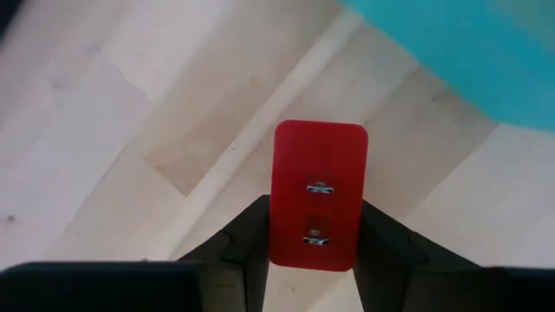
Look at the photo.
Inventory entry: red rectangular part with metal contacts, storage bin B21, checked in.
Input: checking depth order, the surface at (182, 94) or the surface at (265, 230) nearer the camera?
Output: surface at (265, 230)
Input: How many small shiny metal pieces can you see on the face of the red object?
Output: There are two small shiny metal pieces on it.
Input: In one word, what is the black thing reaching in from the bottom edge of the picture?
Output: Gripper
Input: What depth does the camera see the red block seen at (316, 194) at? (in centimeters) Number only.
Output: 8.4
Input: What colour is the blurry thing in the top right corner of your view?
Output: Turquoise blue
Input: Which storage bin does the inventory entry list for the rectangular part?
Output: Bin B21
